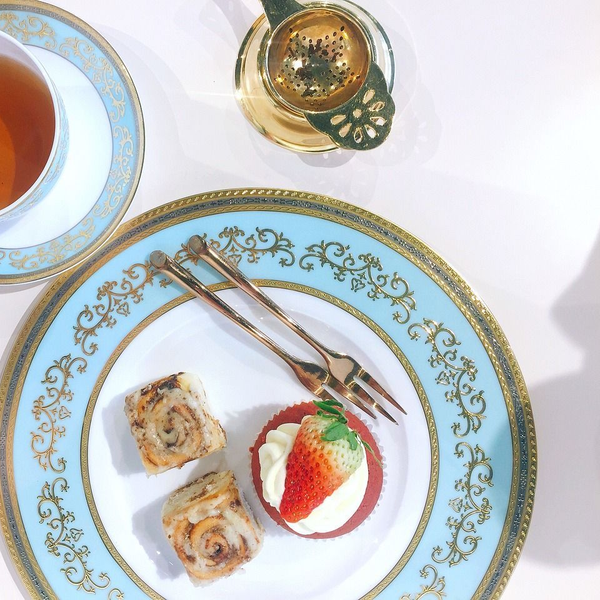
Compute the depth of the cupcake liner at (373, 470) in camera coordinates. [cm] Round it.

36 cm

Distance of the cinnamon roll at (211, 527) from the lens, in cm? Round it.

35 cm

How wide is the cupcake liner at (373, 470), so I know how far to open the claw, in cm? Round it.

6 cm

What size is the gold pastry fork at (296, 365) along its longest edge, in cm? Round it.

13 cm

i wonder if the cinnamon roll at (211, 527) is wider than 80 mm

nope

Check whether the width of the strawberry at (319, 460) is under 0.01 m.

nope

